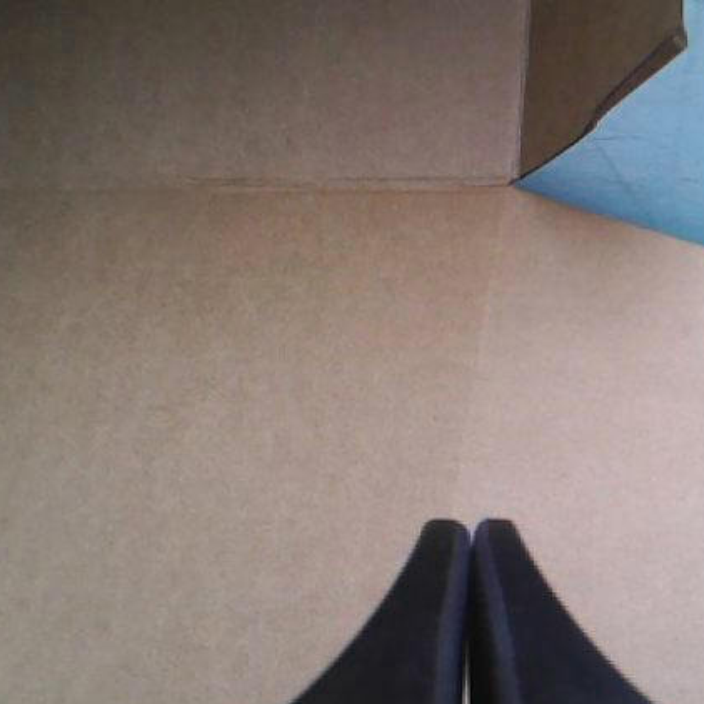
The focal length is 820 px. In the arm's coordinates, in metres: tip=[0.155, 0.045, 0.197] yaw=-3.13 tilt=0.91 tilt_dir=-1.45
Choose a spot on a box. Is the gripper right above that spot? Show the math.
Box: pixel (264, 369)
Where the gripper would land: (515, 700)
Error right in the picture ≈ -0.080 m
Error up in the picture ≈ 0.099 m
Picture right, in the arm's axes = (cos(yaw), sin(yaw)) = (cos(-3.13), sin(-3.13)) = (-1.000, -0.012)
Picture up, in the arm's axes = (-sin(yaw), cos(yaw)) = (0.012, -1.000)
Move = error right × picture right + error up × picture up = -0.080 × (-1.000, -0.012) + 0.099 × (0.012, -1.000) = (0.081, -0.098) m
Goal = tip + move = (0.155, 0.045) + (0.081, -0.098) = (0.236, -0.053) m
Distance to move = √(0.081² + (-0.098)²) = 0.127 m
Lined up (within 0.02 m)? 0.127 ≥ 0.02, so no
